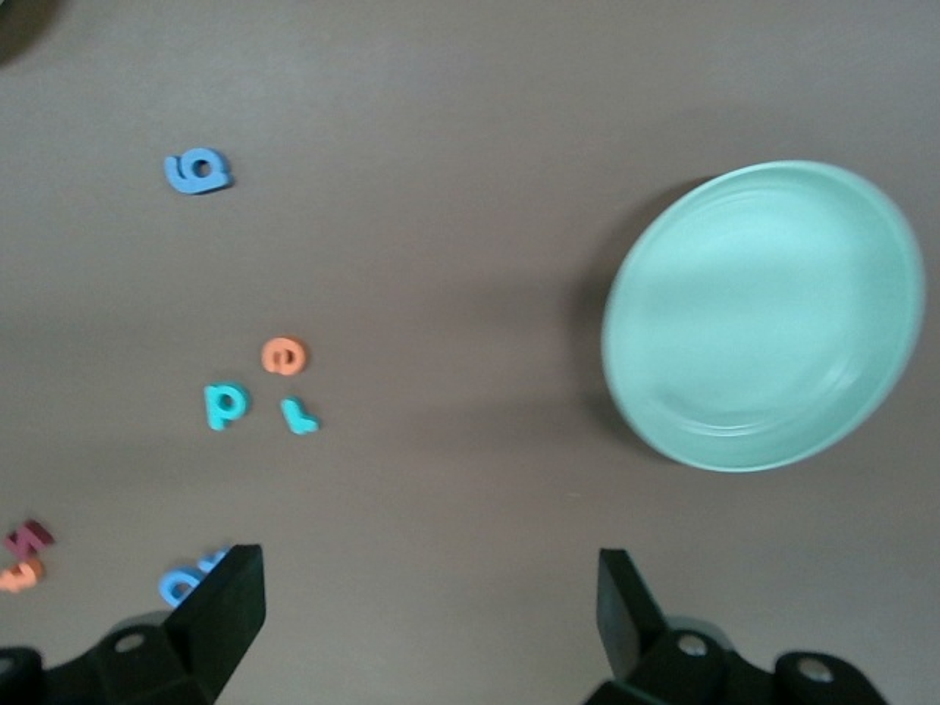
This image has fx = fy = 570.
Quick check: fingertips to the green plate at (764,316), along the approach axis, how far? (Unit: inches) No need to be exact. 8 in
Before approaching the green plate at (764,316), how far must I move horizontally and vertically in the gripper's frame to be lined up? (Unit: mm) 203 mm to the right and 60 mm up
